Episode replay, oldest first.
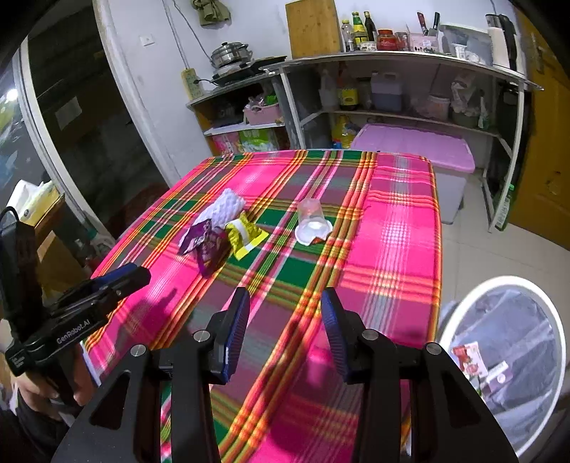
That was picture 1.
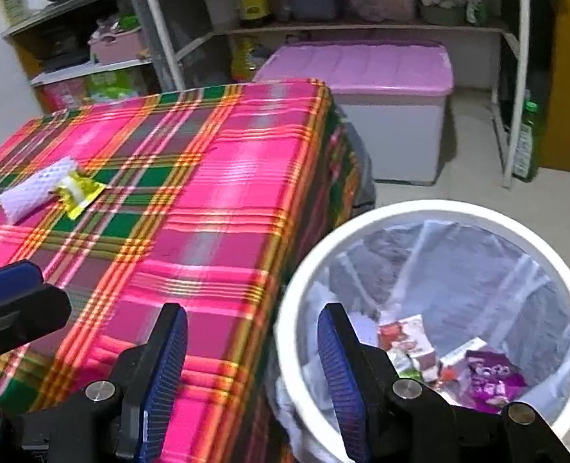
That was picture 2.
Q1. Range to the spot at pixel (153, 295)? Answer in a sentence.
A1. That's 0.280 m.

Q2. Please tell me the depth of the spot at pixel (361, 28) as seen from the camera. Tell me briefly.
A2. 1.086 m or so.

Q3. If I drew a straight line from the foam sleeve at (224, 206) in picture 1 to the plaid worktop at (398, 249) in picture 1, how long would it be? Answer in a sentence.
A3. My estimate is 0.220 m.

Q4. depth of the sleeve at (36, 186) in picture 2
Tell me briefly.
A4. About 0.385 m from the camera.

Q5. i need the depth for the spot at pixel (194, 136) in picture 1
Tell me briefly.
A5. 1.269 m, roughly.

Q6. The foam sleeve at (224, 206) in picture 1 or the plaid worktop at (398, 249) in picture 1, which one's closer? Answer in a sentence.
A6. It looks like the plaid worktop is nearer.

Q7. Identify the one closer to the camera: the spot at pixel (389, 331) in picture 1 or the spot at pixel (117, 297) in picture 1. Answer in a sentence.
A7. The spot at pixel (117, 297) in picture 1 is the nearer one.

